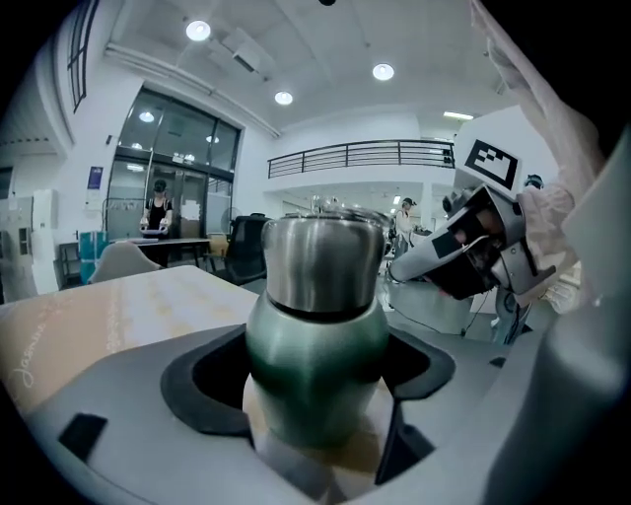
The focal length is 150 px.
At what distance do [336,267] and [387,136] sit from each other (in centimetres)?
520.1

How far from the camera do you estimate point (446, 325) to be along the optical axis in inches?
49.45

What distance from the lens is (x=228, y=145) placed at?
3.928 metres

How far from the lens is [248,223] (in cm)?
108.5

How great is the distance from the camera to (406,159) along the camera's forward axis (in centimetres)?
335.1

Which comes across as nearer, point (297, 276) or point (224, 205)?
point (297, 276)

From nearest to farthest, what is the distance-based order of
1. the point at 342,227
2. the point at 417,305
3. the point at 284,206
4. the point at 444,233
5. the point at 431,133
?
the point at 342,227 < the point at 444,233 < the point at 417,305 < the point at 431,133 < the point at 284,206

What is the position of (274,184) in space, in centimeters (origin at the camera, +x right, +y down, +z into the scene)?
(-154.2, -247.6, 509.8)

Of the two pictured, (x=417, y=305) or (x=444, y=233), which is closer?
(x=444, y=233)

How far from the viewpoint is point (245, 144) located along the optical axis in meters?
4.092

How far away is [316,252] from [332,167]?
4.983 metres

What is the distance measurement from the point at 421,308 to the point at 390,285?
87.3cm

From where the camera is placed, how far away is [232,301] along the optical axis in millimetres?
239

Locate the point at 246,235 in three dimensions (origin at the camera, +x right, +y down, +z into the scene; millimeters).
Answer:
(-556, -135, 1123)

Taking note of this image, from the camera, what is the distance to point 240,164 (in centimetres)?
410.9

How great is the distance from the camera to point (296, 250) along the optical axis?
0.072 m

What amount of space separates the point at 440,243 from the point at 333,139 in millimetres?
5407

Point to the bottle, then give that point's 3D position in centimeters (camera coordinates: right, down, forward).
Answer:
(315, 345), at (0.0, 4.7, 6.7)
